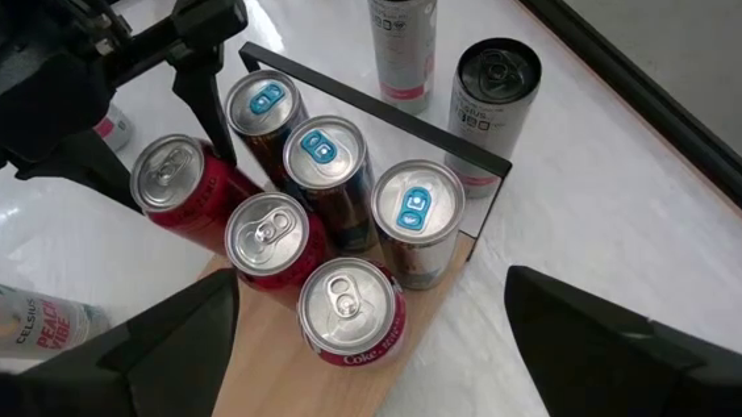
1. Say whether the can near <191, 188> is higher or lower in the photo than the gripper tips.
higher
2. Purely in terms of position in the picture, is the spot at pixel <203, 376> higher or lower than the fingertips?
lower
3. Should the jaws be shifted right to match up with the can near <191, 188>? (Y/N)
N
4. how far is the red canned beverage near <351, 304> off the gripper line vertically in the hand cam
7.0 centimetres down
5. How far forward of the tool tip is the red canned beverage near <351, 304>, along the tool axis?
11.2 centimetres
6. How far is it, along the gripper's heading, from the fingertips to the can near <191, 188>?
15.5 centimetres
